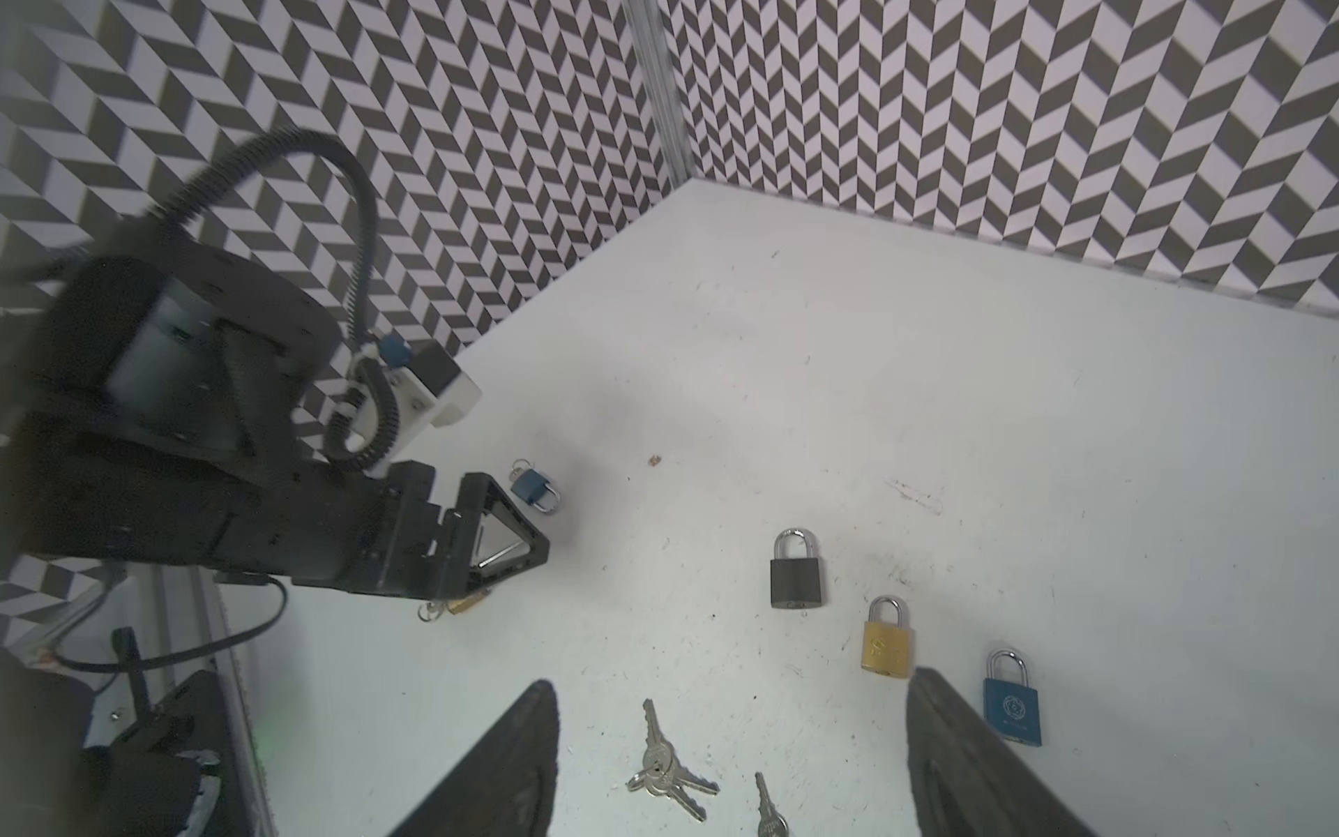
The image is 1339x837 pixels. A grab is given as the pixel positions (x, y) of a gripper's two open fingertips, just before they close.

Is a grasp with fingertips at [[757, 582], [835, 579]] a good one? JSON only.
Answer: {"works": true}

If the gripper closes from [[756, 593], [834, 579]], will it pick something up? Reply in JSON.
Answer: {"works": true}

